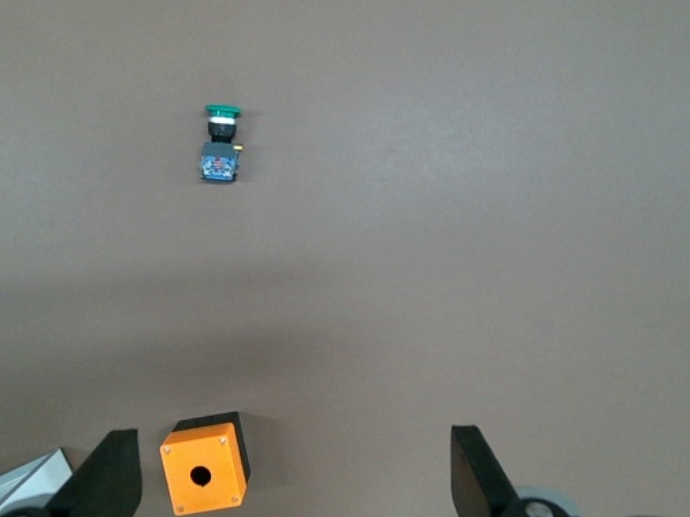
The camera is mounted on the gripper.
What is the distance between the camera and the orange box at column 204, row 465? Answer: 55.0cm
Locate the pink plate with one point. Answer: I don't see the pink plate anywhere in the frame.
Give me the depth of the green-capped button at column 218, row 142. Answer: 54.4cm
Guess how far the spot at column 353, row 374 is from the lens. Answer: 60.5cm
